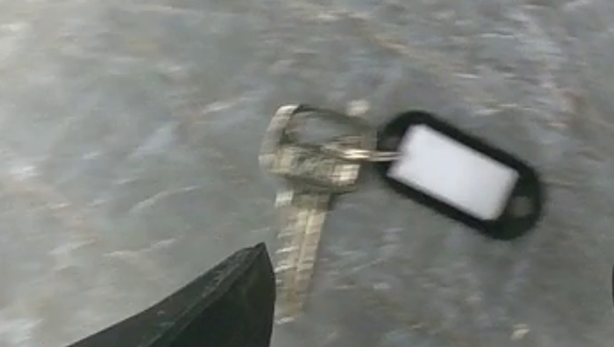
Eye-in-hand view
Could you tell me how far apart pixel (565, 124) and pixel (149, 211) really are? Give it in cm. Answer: 11 cm
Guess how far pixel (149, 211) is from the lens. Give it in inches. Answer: 7 in
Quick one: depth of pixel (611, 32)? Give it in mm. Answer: 194 mm
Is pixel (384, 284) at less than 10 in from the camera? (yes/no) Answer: Yes
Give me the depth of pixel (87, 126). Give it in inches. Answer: 7 in
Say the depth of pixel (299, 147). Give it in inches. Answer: 7 in
